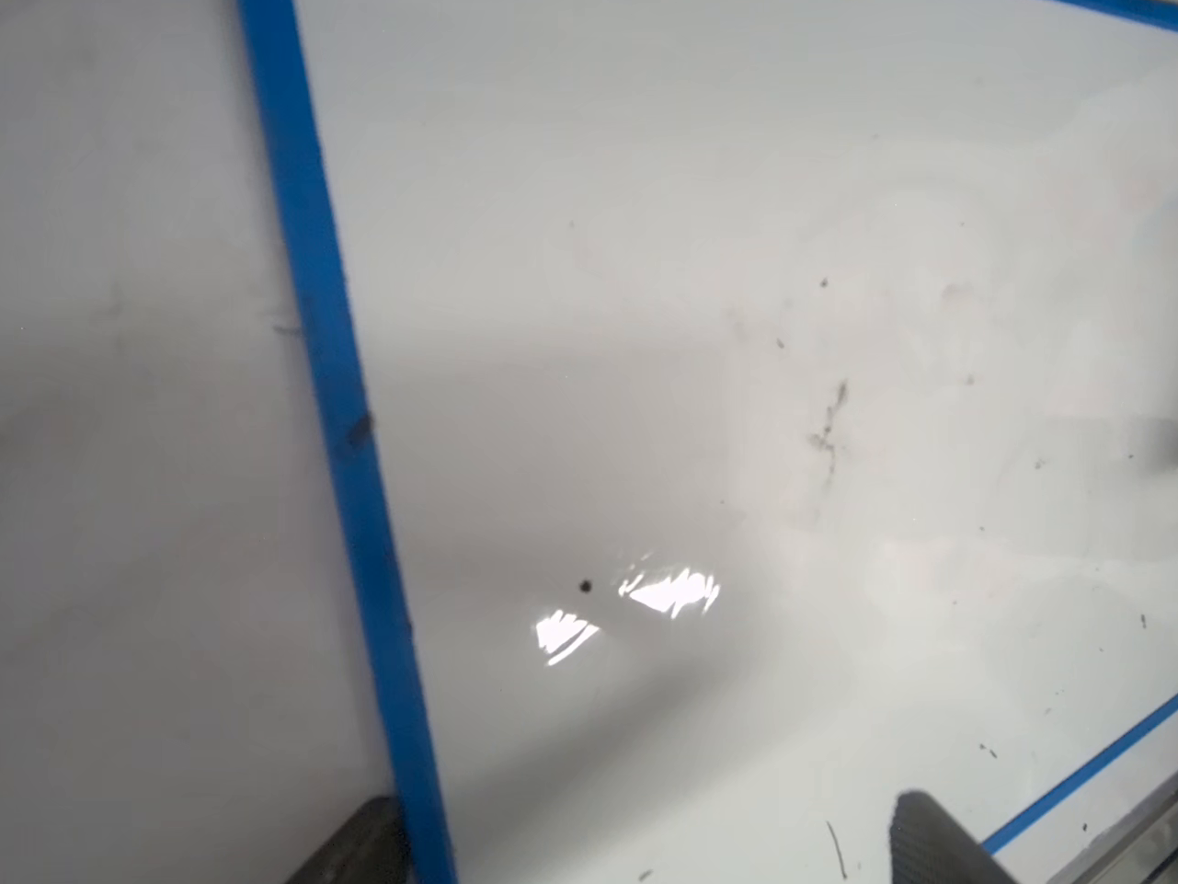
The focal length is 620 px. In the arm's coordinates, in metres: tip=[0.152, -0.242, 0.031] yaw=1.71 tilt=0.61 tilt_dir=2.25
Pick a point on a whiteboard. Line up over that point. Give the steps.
Whiteboard: at (799, 245)
Where the gripper would land: (595, 757)
Offset right in the image ≈ 0.043 m
Offset up in the image ≈ 0.088 m
Image right, in the arm's axes = (cos(yaw), sin(yaw)) = (cos(1.71), sin(1.71)) = (-0.139, 0.990)
Image up, in the arm's axes = (-sin(yaw), cos(yaw)) = (-0.990, -0.139)
Move = offset right × image right + offset up × image up = 0.043 × (-0.139, 0.990) + 0.088 × (-0.990, -0.139) = (-0.093, 0.030) m
New position = tip + move = (0.152, -0.242) + (-0.093, 0.030) = (0.059, -0.212) m
Distance to move = √((-0.093)² + 0.030²) = 0.098 m
Already lined up (within 0.02 m)? 0.098 ≥ 0.02, so no
